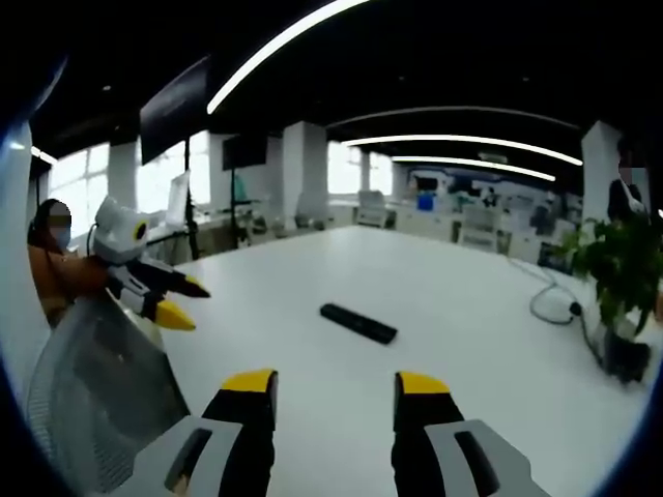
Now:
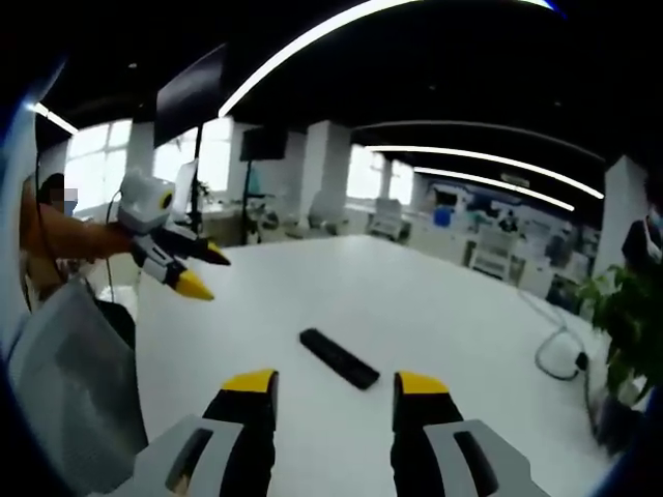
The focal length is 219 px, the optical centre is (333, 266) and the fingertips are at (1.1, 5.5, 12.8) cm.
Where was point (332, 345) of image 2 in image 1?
[350, 314]
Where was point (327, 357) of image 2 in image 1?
[347, 323]
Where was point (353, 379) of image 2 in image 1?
[373, 335]
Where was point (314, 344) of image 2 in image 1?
[334, 314]
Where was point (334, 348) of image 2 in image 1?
[352, 316]
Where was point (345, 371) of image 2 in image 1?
[364, 331]
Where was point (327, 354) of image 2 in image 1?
[347, 321]
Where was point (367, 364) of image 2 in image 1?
[384, 325]
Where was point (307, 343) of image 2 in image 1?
[327, 314]
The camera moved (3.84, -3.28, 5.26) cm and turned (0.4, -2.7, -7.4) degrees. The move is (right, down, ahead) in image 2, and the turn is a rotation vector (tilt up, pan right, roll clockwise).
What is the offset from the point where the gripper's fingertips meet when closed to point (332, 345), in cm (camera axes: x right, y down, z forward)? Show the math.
Same point in image 1: (350, 314)
Lens distortion: too large to triangulate
Depth by eye ≈ 33.7 cm
Right of the camera ≈ -0.3 cm
Down from the camera ≈ 12.7 cm
From the fingertips = (right, down, depth) − fingertips = (-0.3, 12.7, 33.7) − (1.1, 5.5, 12.8) = (-1.4, 7.2, 20.9) cm
If I closed now, would that point be between the fingertips? no
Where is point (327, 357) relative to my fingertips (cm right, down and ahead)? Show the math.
Same point in image 1: (347, 323)
Lens distortion: too large to triangulate
Depth by eye ≈ 31.2 cm
Right of the camera ≈ -0.9 cm
Down from the camera ≈ 13.8 cm
From the fingertips = (right, down, depth) − fingertips = (-0.9, 13.8, 31.2) − (1.1, 5.5, 12.8) = (-2.0, 8.3, 18.4) cm
If I closed now, would that point be between the fingertips? no
